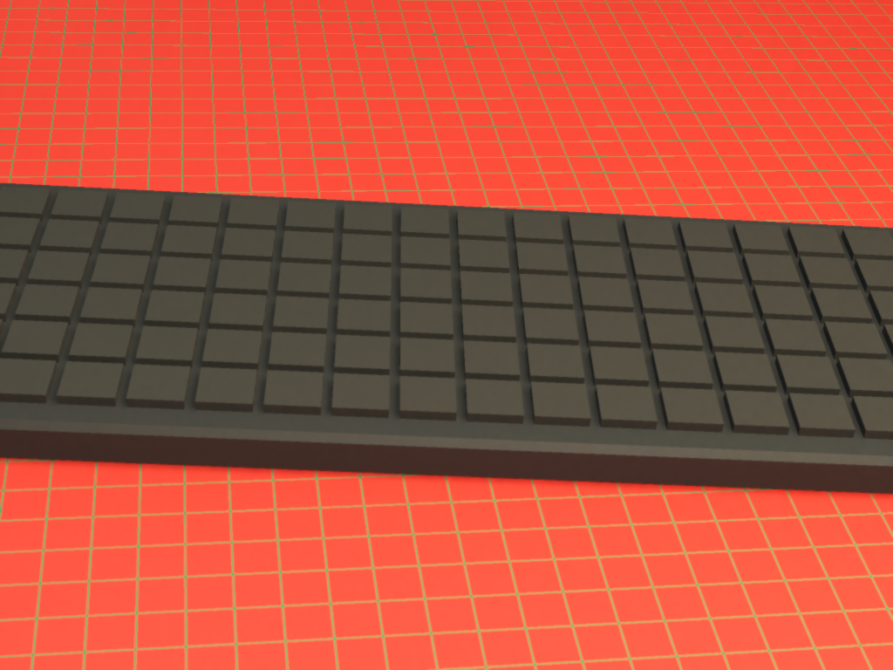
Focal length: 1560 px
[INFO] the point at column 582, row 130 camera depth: 62 centimetres
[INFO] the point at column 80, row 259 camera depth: 49 centimetres
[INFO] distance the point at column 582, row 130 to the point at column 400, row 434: 22 centimetres
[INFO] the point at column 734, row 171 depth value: 60 centimetres
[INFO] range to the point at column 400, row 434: 43 centimetres
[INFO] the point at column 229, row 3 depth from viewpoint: 69 centimetres
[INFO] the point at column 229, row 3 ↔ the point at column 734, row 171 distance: 24 centimetres
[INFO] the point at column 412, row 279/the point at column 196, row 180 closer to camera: the point at column 412, row 279
